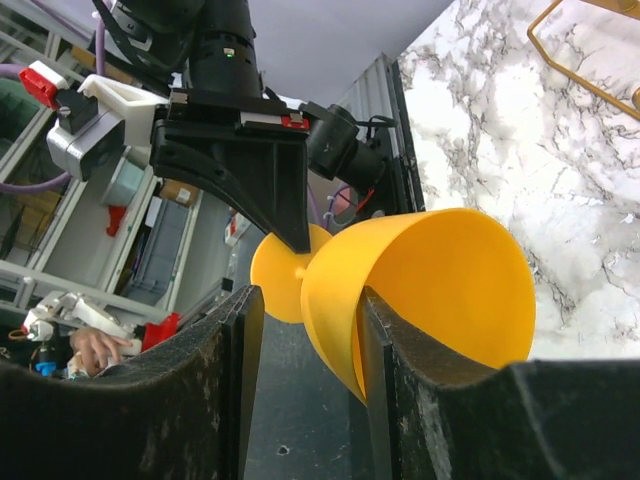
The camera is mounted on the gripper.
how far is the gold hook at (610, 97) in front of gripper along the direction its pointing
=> Along the tool axis, the gold hook at (610, 97) sits beyond the tool tip by 23.7 cm.
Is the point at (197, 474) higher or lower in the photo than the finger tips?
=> In the photo, the point at (197, 474) appears lower than the finger tips.
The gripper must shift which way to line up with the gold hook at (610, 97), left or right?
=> For alignment with the gold hook at (610, 97), the direction of travel is right.
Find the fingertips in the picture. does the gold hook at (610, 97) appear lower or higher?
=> The gold hook at (610, 97) is higher in the picture.
